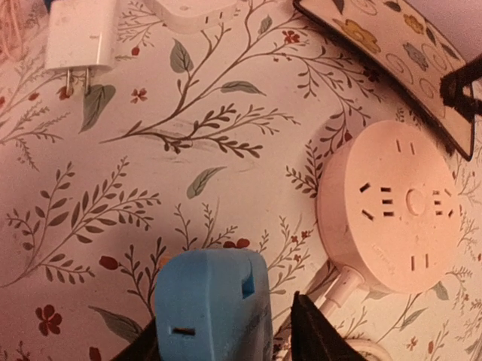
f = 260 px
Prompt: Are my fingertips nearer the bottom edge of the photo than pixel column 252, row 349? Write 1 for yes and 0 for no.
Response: 0.

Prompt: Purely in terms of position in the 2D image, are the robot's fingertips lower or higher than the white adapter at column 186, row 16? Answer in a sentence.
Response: The robot's fingertips are lower in the 2D image.

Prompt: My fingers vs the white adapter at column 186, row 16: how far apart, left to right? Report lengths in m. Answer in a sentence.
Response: The lateral move that lines the hand up with the white adapter at column 186, row 16 is 0.035 m left.

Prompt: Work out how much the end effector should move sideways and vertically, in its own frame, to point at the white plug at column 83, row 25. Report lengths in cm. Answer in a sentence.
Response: To line the gripper up with the white plug at column 83, row 25 in its own frame, it should move 8.4 cm left and 11.6 cm up.

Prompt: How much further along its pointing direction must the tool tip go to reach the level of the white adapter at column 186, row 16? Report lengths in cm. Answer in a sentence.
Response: The gripper's remaining advance to be level with the white adapter at column 186, row 16 is 11.3 cm.

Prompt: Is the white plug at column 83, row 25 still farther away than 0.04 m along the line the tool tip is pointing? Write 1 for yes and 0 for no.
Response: 1

